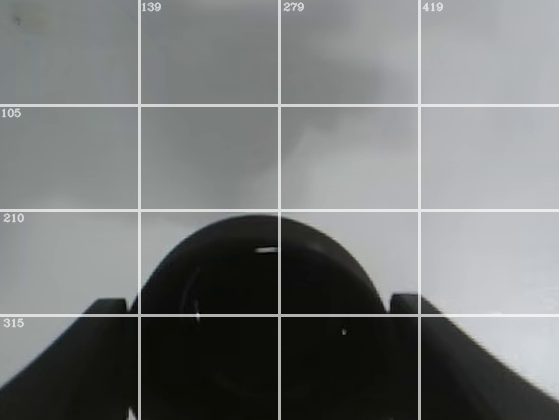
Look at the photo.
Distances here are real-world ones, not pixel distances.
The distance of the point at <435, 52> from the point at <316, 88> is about 0.035m.
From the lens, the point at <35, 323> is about 0.223m away.
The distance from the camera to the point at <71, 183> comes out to 0.218m.
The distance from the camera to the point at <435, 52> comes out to 0.217m.
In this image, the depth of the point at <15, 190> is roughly 0.220m.
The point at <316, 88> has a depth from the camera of 0.218m.
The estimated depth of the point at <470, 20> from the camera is 0.216m.
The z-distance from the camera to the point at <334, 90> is 0.219m.
